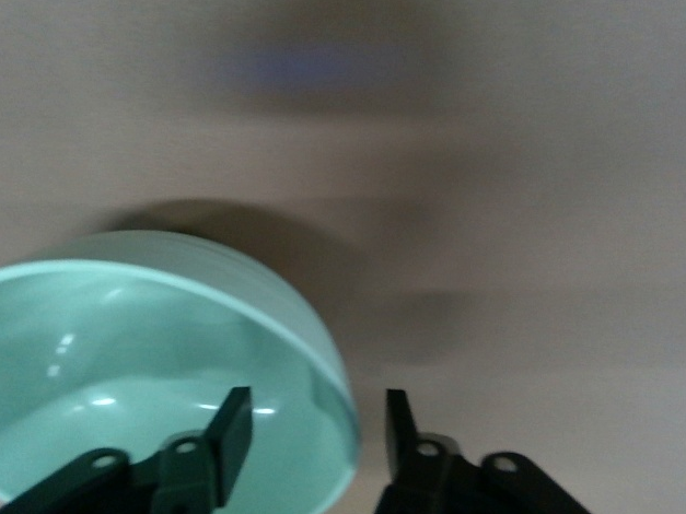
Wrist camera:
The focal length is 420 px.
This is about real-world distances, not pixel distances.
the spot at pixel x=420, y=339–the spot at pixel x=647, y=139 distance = 11 cm.
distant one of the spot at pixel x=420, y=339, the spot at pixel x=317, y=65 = The spot at pixel x=420, y=339.
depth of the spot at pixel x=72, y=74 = 13 cm.
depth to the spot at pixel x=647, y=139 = 14 cm.
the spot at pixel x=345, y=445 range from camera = 14 cm.
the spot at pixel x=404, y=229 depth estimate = 16 cm.
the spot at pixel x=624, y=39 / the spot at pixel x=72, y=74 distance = 17 cm.
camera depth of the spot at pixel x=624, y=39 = 12 cm.
